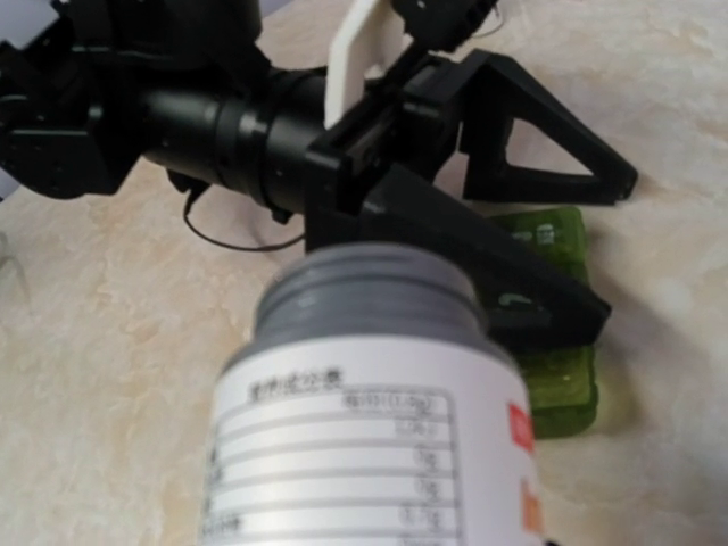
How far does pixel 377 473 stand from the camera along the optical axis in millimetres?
64

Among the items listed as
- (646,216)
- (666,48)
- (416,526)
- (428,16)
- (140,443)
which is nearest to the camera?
(416,526)

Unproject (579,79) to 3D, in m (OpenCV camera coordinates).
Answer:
(0.127, -0.112, 0.312)

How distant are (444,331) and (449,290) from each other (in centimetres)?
1.6

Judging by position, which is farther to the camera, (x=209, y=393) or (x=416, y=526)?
(x=209, y=393)

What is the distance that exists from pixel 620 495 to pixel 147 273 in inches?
11.53

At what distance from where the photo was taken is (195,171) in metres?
0.24

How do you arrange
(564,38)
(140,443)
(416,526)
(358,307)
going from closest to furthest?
(416,526) → (358,307) → (140,443) → (564,38)

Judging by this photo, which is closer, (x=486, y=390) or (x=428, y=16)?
(x=486, y=390)

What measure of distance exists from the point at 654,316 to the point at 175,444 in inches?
8.08

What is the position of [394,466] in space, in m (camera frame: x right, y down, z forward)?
(0.004, 0.022, 0.064)

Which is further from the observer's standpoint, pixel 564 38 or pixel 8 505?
pixel 564 38

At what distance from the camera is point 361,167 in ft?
0.62

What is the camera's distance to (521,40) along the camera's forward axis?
366mm

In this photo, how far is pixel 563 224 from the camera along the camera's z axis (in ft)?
0.69

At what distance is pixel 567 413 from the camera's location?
17.0cm

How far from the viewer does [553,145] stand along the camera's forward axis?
11.14 inches

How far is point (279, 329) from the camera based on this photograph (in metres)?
0.08

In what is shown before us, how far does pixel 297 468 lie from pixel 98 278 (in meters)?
0.35

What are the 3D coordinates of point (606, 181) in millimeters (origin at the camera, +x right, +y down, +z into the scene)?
(105, -39, 231)

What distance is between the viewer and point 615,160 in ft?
0.73

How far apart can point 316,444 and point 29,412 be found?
0.31 m

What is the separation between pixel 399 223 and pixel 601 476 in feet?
0.33
